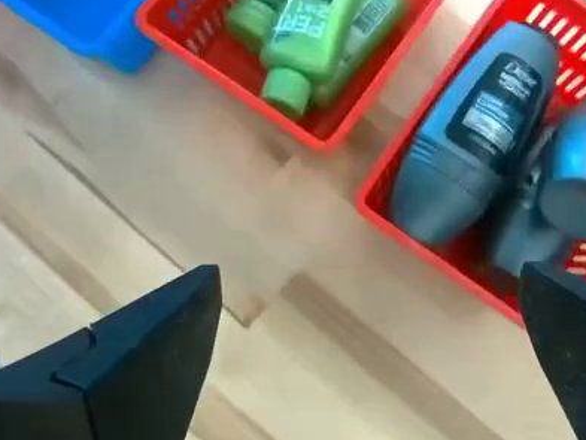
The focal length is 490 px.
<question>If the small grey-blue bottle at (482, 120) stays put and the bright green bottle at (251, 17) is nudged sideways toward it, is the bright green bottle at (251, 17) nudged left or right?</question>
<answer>right</answer>
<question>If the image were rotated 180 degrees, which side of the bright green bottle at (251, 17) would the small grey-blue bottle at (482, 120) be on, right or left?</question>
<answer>left</answer>
